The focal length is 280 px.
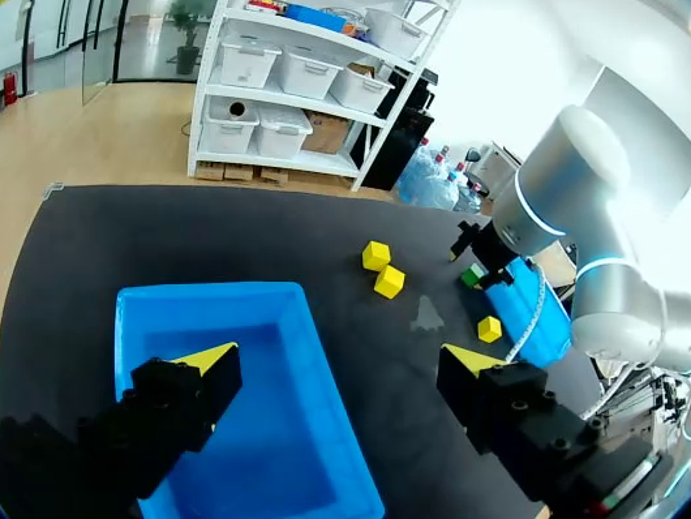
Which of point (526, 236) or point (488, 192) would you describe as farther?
point (488, 192)

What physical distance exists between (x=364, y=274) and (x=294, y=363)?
183 millimetres

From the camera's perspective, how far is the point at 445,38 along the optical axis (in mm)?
1574

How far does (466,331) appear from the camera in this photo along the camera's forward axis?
16.20 inches

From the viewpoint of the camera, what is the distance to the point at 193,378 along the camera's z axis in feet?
0.22

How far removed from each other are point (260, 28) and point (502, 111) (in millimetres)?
2432

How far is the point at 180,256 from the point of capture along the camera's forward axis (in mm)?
291

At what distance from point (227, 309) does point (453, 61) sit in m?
2.50

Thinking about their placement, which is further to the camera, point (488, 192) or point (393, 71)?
point (488, 192)

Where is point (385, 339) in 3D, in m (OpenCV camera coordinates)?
(0.051, 0.103, 0.341)

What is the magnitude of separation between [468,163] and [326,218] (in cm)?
239.9

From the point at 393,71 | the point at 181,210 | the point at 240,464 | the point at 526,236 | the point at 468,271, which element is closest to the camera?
the point at 240,464

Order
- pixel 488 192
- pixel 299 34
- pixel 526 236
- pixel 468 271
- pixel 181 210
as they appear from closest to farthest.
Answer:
pixel 526 236, pixel 181 210, pixel 468 271, pixel 299 34, pixel 488 192

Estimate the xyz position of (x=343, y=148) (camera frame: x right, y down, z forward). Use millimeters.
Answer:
(-12, -827, 1924)

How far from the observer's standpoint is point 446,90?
1.96 meters

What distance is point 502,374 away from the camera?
0.07 metres

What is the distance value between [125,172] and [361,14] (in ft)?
5.59

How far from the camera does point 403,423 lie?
27.4cm

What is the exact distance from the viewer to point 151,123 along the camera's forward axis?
4.963 feet

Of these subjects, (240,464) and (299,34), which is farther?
(299,34)

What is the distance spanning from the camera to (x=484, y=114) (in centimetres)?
221.9

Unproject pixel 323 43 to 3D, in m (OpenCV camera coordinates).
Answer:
(-0.127, -1.357, 1.336)

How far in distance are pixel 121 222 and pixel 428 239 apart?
0.53 m
